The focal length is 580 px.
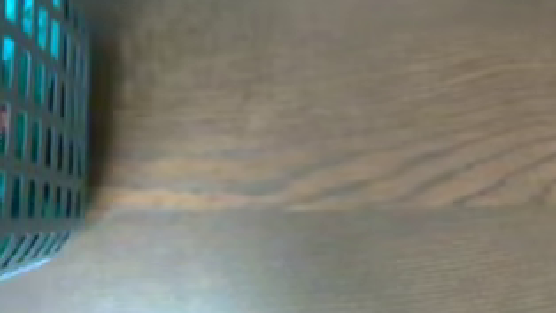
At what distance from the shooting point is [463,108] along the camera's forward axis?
485 mm

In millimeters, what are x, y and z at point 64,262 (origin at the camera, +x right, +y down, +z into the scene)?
(-171, 85, 491)

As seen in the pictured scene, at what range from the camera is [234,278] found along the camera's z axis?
0.48m

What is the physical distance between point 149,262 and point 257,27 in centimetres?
21.9

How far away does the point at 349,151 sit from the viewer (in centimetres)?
48.7

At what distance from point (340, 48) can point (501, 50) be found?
14.4cm

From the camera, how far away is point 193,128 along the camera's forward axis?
1.637ft

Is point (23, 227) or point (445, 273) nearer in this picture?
point (23, 227)

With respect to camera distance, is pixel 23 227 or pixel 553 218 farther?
pixel 553 218

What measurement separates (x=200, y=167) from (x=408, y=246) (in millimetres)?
185

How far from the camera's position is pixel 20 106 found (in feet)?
1.11

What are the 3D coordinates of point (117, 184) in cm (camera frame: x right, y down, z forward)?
(-13.2, 2.3, 49.6)

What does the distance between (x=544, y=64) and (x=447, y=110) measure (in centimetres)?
9.9

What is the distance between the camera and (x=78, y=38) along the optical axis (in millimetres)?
465

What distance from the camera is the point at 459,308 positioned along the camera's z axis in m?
0.46

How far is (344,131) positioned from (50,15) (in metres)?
0.24

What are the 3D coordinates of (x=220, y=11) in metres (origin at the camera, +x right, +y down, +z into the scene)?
(-0.050, -0.129, 0.511)

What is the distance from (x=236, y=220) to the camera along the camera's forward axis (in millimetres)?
486

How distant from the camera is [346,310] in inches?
18.52

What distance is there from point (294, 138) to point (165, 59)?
133mm

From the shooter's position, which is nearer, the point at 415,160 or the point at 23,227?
the point at 23,227
